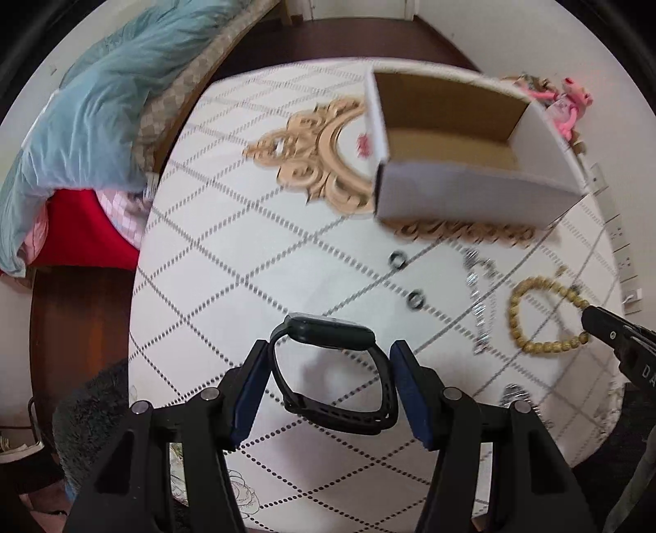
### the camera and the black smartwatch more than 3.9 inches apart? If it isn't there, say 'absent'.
Yes

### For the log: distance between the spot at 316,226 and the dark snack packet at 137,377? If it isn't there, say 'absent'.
absent

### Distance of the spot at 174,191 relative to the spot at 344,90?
Approx. 9.2 inches

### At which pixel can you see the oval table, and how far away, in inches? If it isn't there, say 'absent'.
246,267, 7.6 inches

